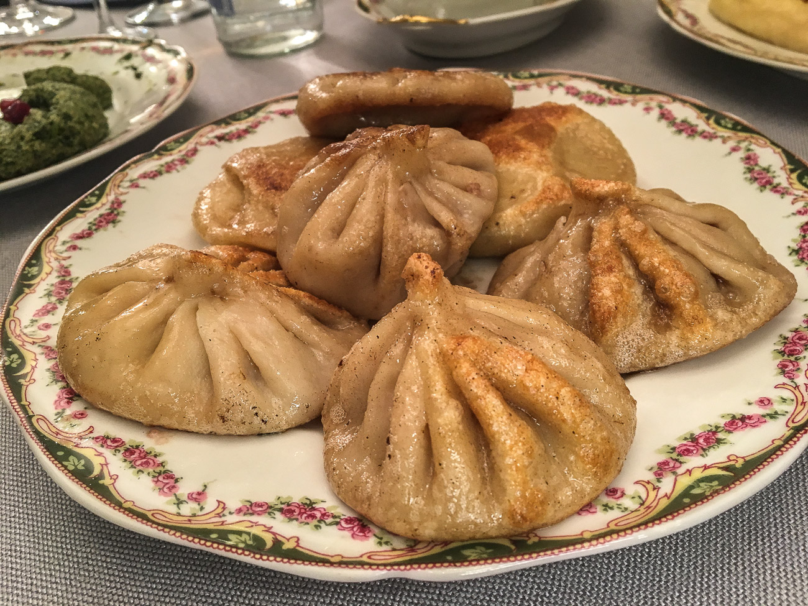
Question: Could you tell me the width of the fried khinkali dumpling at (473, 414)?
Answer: I'd put it at 0.075 metres.

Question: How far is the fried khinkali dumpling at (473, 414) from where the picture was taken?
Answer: That's 0.236 metres.

